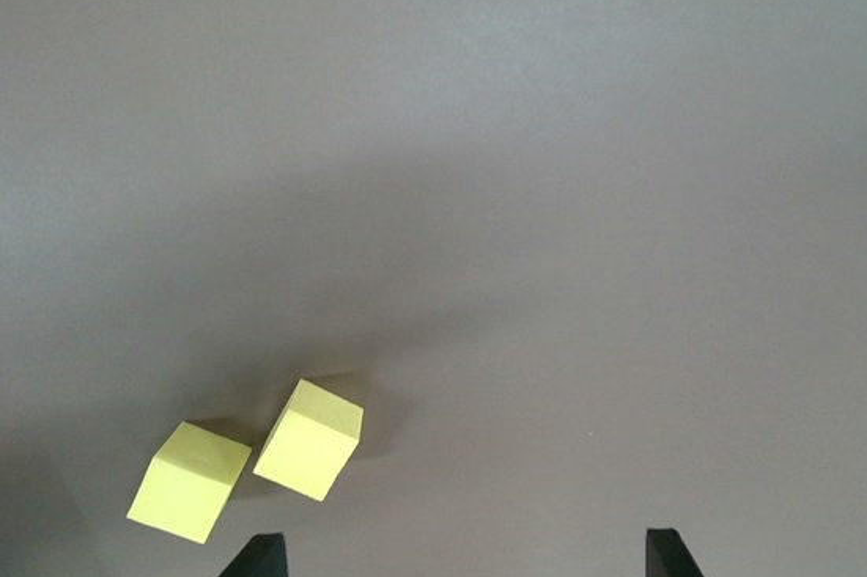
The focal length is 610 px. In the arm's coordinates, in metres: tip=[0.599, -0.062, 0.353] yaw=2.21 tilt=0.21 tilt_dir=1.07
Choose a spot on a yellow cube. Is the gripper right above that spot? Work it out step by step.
Yellow cube: at (191, 478)
Where the gripper would land: (451, 263)
Offset right in the image ≈ -0.208 m
Offset up in the image ≈ -0.151 m
Image right, in the arm's axes = (cos(yaw), sin(yaw)) = (cos(2.21), sin(2.21)) = (-0.597, 0.803)
Image up, in the arm's axes = (-sin(yaw), cos(yaw)) = (-0.803, -0.597)
Move = offset right × image right + offset up × image up = -0.208 × (-0.597, 0.803) + (-0.151) × (-0.803, -0.597) = (0.245, -0.077) m
Target = tip + move = (0.599, -0.062) + (0.245, -0.077) = (0.844, -0.139) m
Length of the move = √(0.245² + (-0.077)²) = 0.257 m
Lined up (within 0.02 m)? 0.257 ≥ 0.02, so no
